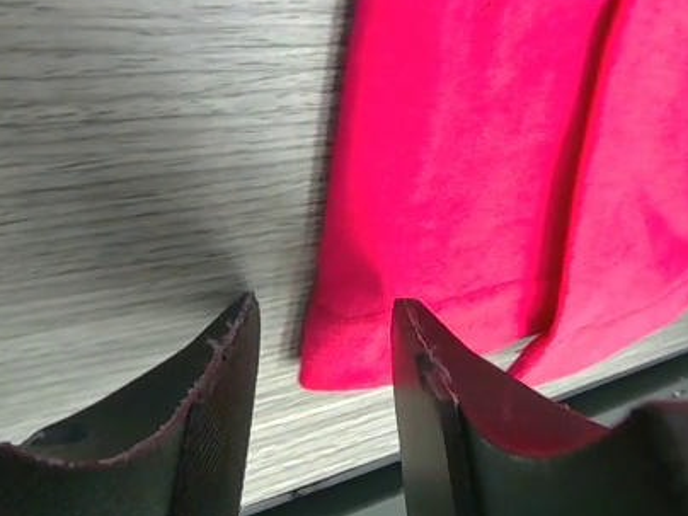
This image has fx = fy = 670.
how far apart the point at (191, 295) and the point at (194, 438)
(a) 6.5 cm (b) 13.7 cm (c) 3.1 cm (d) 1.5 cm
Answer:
(a)
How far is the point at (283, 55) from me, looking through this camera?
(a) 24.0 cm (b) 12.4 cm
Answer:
(b)
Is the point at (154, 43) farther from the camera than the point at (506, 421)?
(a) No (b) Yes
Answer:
(b)
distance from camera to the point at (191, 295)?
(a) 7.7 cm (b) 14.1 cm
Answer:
(b)
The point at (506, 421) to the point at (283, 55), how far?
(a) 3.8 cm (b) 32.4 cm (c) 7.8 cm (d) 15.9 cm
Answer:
(c)
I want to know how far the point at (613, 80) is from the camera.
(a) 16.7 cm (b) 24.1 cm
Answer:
(a)
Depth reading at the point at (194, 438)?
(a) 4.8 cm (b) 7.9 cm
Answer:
(b)
